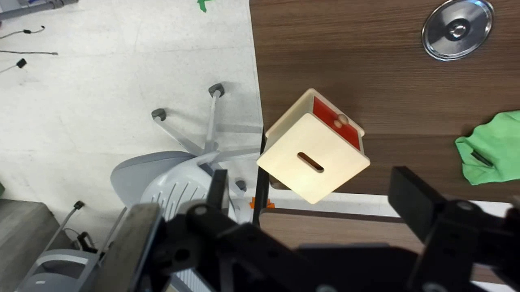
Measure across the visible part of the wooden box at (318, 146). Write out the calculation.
Physical size ≈ 18.6 cm
Opposite edges: (286, 186), (345, 115)
Size in the image = √((345 - 286)² + (186 - 115)²) = 92 px
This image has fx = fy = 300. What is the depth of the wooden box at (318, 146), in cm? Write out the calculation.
Distance = focal length × physical size / size in the image = 300 × 18.6 / 92 = 60.7 cm
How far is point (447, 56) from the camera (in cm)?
51.4
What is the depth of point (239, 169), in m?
1.813
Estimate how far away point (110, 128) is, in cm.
185.8
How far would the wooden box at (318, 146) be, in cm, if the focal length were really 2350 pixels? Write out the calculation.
Distance = focal length × physical size / size in the image = 2350 × 18.6 / 92 = 475.1 cm
